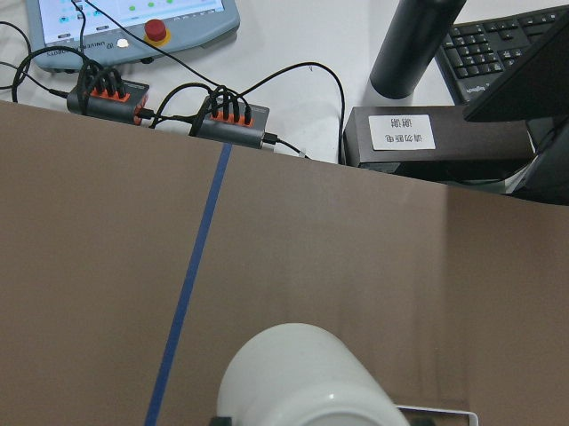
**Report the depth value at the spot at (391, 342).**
40.1 cm.

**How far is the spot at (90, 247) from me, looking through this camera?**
41.3 cm.

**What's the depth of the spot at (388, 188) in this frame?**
45.5 cm.

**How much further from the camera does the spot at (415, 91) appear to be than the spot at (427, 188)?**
16.5 cm.

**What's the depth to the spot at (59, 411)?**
36.2 cm.

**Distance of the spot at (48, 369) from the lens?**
37.3 cm.

